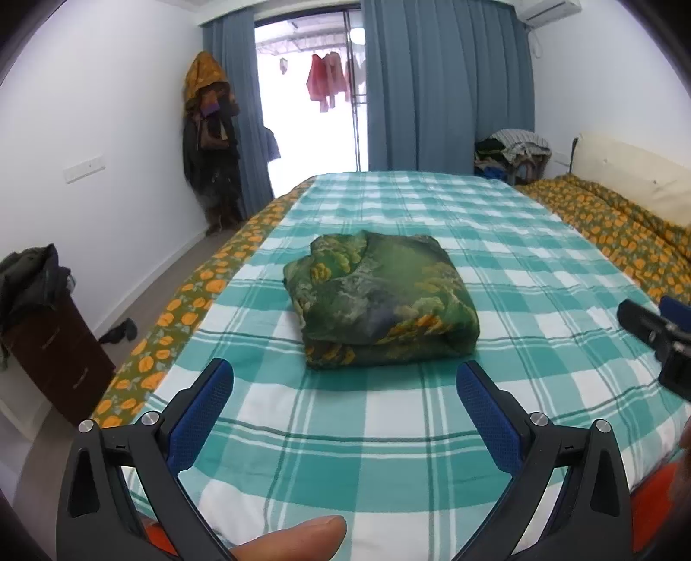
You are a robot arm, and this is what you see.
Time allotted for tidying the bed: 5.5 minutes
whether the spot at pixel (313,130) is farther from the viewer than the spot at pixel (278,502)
Yes.
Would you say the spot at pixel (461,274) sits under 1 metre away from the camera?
Yes.
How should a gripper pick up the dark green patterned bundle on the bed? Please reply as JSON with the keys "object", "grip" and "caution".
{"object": "dark green patterned bundle", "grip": "pinch a thick fold of the fabric firmly and lift slowly", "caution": "it may unfold or sag, so support it from below if possible"}
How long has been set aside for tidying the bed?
5.5 minutes
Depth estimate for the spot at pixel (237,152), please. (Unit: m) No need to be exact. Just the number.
2.1
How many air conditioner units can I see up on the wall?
There is one air conditioner unit, partly visible at the top right.
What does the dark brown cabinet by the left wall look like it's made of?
It looks like it's made of wood or a wood-like board.
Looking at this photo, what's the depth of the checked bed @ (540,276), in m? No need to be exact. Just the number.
0.6
